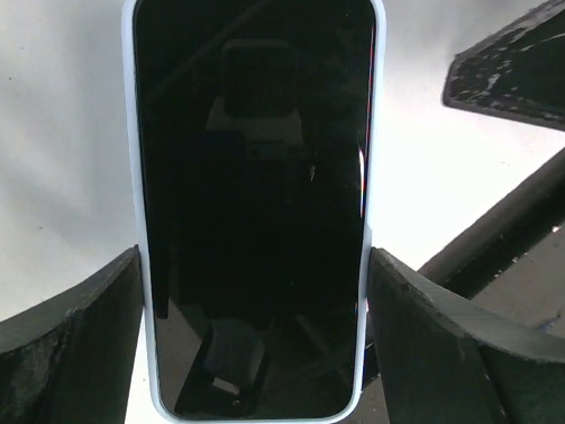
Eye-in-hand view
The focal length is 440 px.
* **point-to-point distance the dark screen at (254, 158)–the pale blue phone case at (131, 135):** 1.4 in
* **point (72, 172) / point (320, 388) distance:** 5.0 in
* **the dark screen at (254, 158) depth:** 5.1 in
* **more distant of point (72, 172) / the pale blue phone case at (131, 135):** Point (72, 172)
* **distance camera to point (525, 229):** 10.5 in
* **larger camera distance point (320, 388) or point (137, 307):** Point (320, 388)
